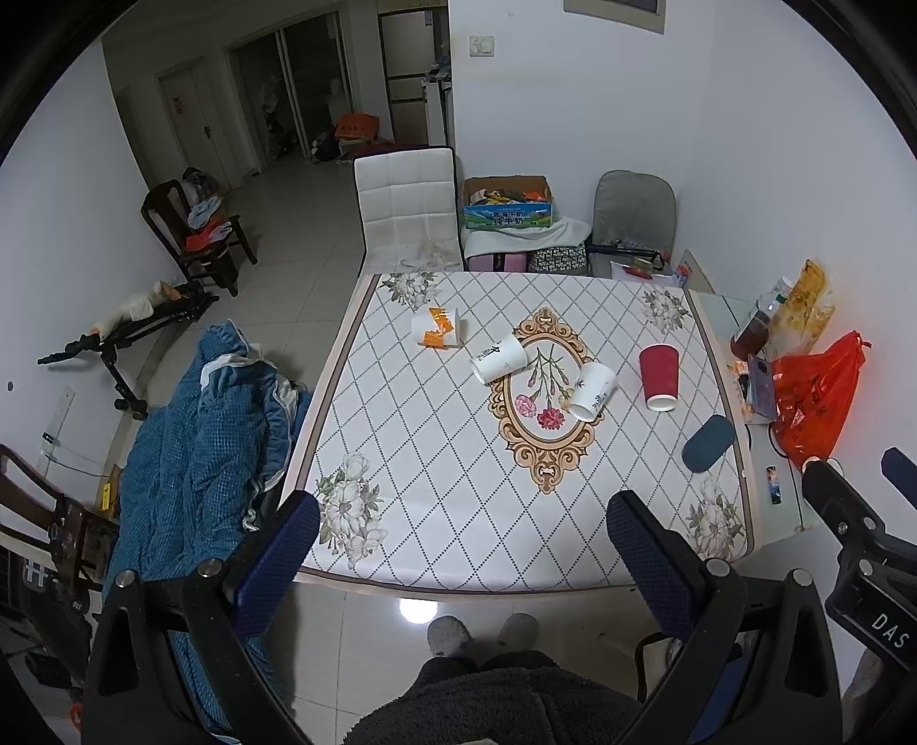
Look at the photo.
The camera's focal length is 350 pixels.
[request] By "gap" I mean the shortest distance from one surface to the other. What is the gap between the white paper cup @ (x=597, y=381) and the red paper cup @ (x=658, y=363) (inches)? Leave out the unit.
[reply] 3.0
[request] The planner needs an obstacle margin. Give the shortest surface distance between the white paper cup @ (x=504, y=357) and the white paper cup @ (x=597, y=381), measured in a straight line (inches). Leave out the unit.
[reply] 4.0
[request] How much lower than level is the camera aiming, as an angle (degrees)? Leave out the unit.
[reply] 54
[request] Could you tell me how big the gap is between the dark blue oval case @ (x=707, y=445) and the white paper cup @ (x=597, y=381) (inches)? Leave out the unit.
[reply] 7.0
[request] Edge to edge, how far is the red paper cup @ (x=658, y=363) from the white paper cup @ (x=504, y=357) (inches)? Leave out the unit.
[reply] 9.2
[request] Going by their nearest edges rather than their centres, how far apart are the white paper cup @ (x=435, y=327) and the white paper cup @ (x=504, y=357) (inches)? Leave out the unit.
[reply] 2.8
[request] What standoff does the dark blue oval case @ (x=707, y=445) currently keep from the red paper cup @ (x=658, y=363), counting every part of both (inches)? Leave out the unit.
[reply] 2.8
